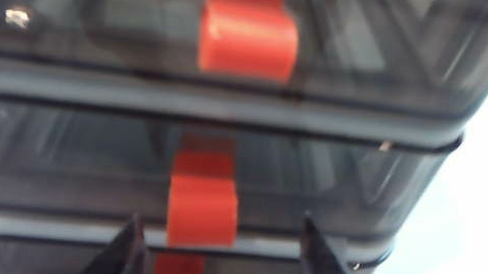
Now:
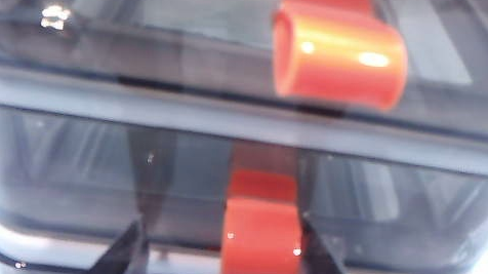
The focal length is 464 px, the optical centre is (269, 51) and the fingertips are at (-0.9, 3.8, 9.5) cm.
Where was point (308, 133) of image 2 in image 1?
[234, 109]
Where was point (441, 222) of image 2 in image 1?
[368, 192]
